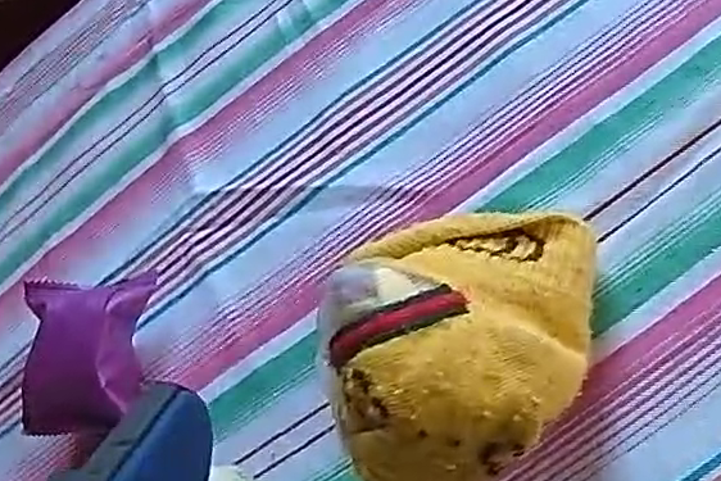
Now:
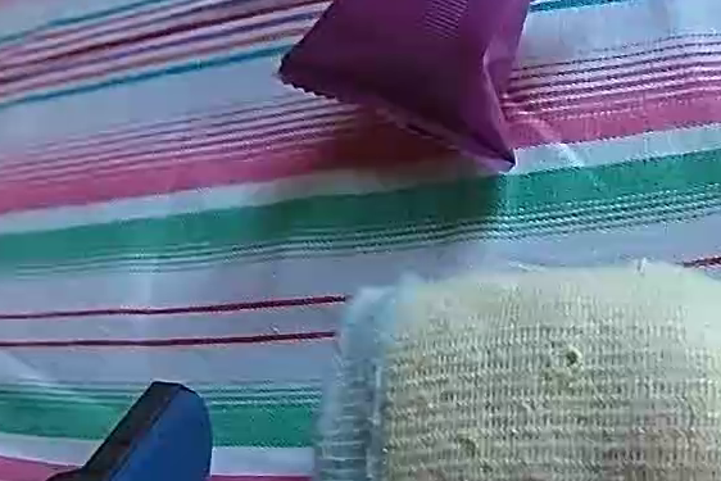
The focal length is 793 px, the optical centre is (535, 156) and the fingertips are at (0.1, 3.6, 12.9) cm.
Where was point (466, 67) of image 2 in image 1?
[96, 392]
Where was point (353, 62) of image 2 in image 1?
[50, 410]
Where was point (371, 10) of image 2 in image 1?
[41, 380]
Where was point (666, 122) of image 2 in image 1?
[222, 367]
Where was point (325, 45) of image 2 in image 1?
[34, 406]
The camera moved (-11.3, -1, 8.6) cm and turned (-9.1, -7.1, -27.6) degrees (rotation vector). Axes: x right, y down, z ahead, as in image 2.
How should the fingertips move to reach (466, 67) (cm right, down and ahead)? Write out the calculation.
Same point in image 1: (96, 392)
Lens distortion: too large to triangulate
Depth by eye ≈ 15.9 cm
Right of the camera = (x − centre x) × depth ÷ focal length = (466 − 535) × 15.9 ÷ 793 = -1.4 cm
Down from the camera = (y − centre y) × depth ÷ focal length = (67 − 156) × 15.9 ÷ 793 = -1.8 cm
Offset = (right, down, depth) − fingertips = (-1.4, -1.8, 15.9) − (0.1, 3.6, 12.9) = (-1.5, -5.4, 3.0) cm
Between the fingers? no
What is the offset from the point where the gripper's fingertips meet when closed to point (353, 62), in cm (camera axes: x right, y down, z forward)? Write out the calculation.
Same point in image 1: (50, 410)
Lens distortion: too large to triangulate
Depth by eye ≈ 16.3 cm
Right of the camera = (x − centre x) × depth ÷ focal length = (353 − 535) × 16.3 ÷ 793 = -3.7 cm
Down from the camera = (y − centre y) × depth ÷ focal length = (62 − 156) × 16.3 ÷ 793 = -1.9 cm
Offset = (right, down, depth) − fingertips = (-3.7, -1.9, 16.3) − (0.1, 3.6, 12.9) = (-3.8, -5.5, 3.4) cm
Between the fingers? no
